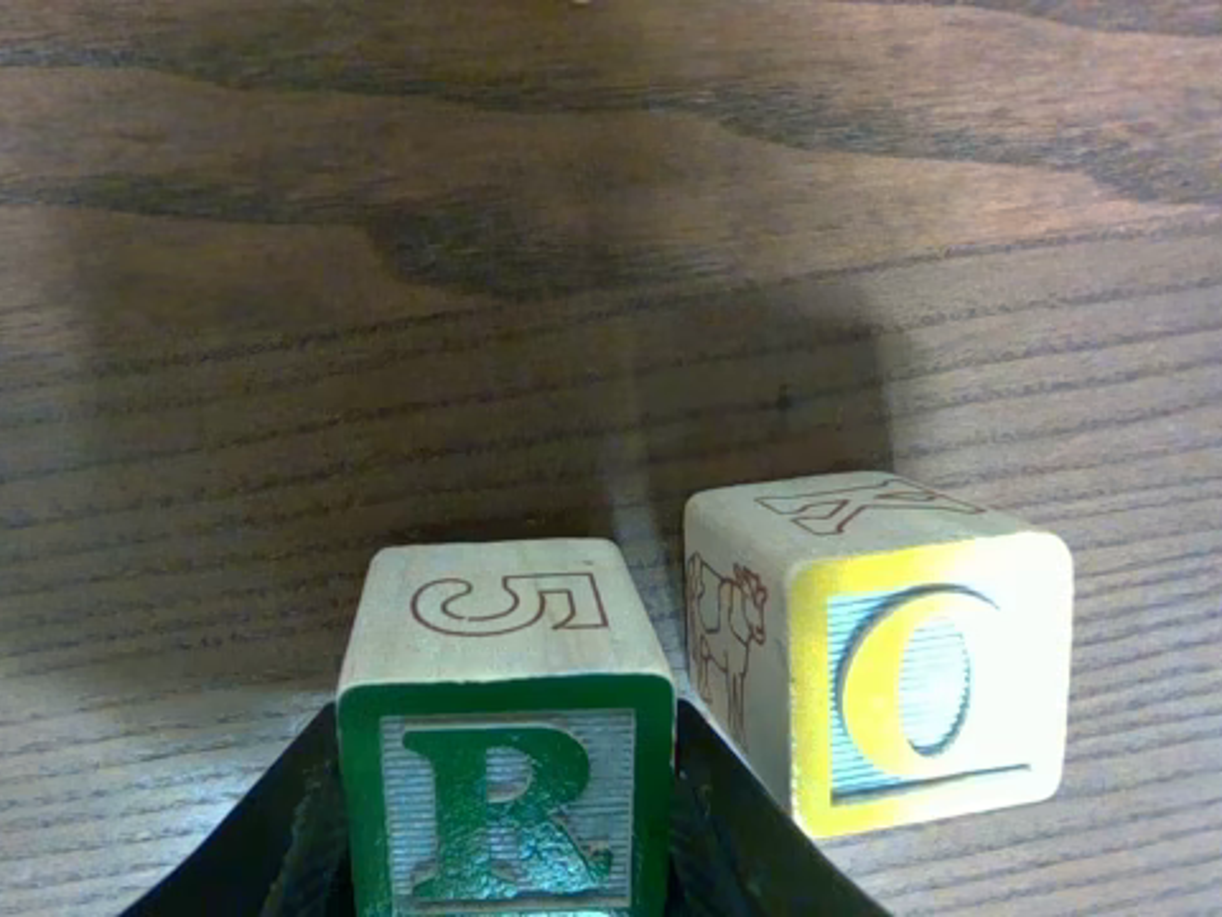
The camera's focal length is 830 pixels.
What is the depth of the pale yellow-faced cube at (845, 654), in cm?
8.8
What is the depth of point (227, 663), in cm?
10.4
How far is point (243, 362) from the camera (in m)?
0.098
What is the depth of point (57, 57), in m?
0.089
